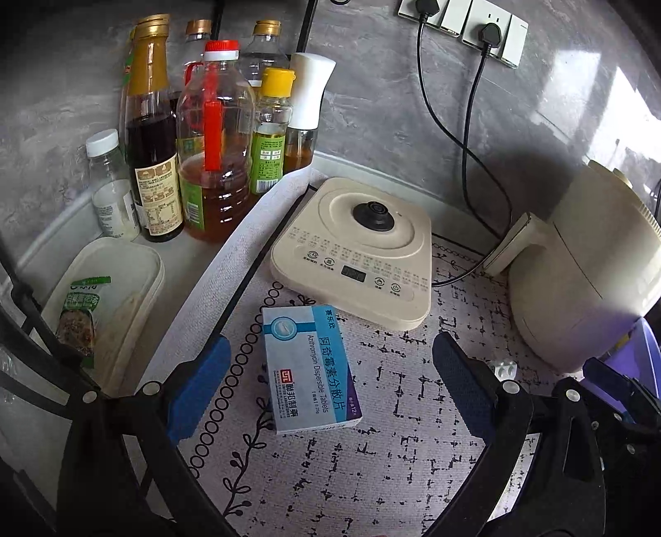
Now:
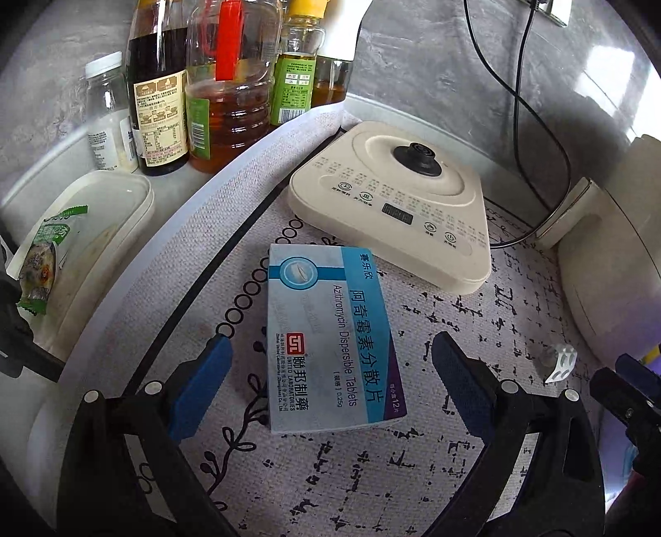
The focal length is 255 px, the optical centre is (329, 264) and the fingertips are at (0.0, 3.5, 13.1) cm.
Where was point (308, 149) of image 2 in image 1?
[283, 211]
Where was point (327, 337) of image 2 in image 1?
[306, 370]
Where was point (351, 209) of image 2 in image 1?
[318, 274]
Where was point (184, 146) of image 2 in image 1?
[180, 216]
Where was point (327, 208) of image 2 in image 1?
[300, 276]
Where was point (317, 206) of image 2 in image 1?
[292, 275]
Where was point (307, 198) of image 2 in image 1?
[285, 269]
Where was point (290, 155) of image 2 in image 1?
[268, 220]
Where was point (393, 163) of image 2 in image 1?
[352, 224]
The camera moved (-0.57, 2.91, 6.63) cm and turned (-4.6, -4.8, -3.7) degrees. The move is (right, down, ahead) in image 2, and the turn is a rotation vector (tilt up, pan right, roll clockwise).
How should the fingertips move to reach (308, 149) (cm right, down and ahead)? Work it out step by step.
Same point in image 1: (283, 211)
Lens distortion: too large to triangulate
Estimated depth ≈ 25.7 cm
Right of the camera ≈ -2.3 cm
Down from the camera ≈ -12.6 cm
From the fingertips = (right, down, depth) − fingertips = (-2.3, -12.6, 25.7) − (0.0, 3.5, 13.1) = (-2.3, -16.1, 12.6) cm
If I closed now, would that point be between the fingertips? no
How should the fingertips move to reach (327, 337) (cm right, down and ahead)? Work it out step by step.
Same point in image 1: (306, 370)
Lens distortion: small
With the camera's turn undone = (306, 370) rotated by (4.6, 4.8, 3.7) degrees = (322, 345)
Parallax in y = 345 − 337 = 8 px, too small to triangulate
Estimated depth ≈ 11.9 cm
Right of the camera = (x − centre x) × depth ÷ focal length = (327 − 329) × 11.9 ÷ 255 = -0.1 cm
Down from the camera = (y − centre y) × depth ÷ focal length = (337 − 264) × 11.9 ÷ 255 = 3.4 cm
From the fingertips = (right, down, depth) − fingertips = (-0.1, 3.4, 11.9) − (0.0, 3.5, 13.1) = (-0.1, -0.1, -1.2) cm
If I closed now, would that point be between the fingertips? yes
